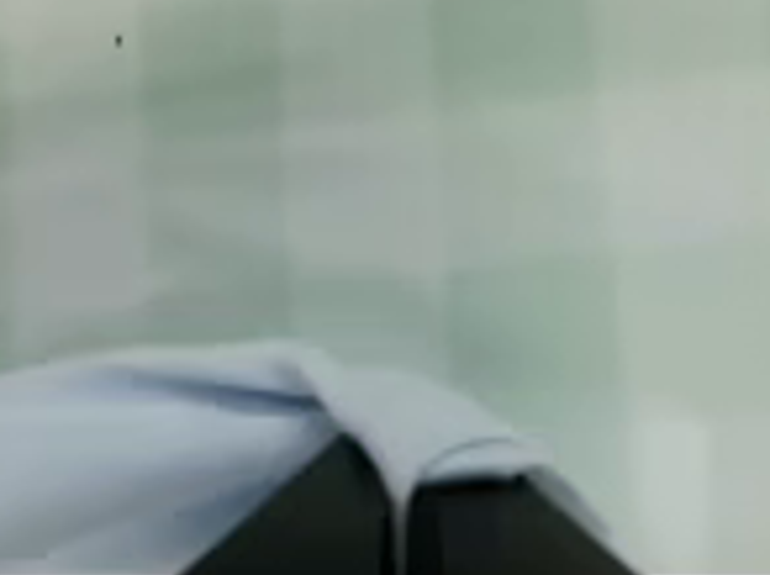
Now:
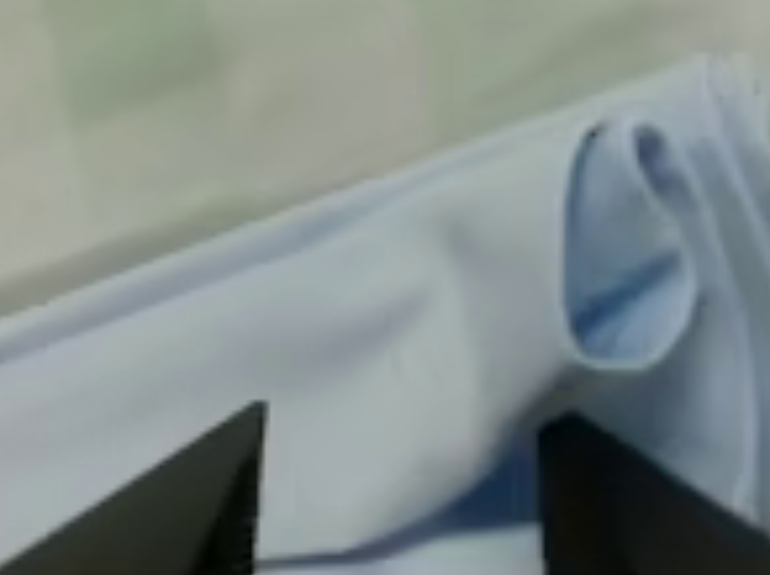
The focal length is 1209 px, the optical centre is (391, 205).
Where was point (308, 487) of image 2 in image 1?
out of view
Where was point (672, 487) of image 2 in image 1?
on the gripper
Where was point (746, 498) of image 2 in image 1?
out of view
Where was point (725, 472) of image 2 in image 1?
out of view
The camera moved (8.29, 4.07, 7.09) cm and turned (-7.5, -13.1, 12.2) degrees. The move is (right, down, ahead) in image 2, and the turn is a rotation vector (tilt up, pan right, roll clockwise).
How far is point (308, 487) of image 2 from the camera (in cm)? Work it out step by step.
In image 1: out of view, so can't triangulate
Depth by eye ≈ 20.5 cm
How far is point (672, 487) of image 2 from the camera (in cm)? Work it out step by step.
In image 1: it moves with the camera, so can't triangulate
Depth by eye ≈ 15.7 cm
